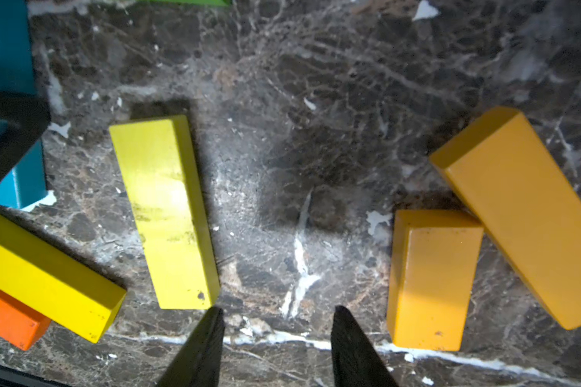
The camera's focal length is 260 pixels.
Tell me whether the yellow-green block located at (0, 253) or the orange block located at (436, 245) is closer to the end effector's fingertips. the orange block
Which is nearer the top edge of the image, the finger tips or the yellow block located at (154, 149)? the yellow block located at (154, 149)
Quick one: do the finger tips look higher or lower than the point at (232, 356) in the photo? higher
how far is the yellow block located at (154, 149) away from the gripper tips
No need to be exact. 8 centimetres
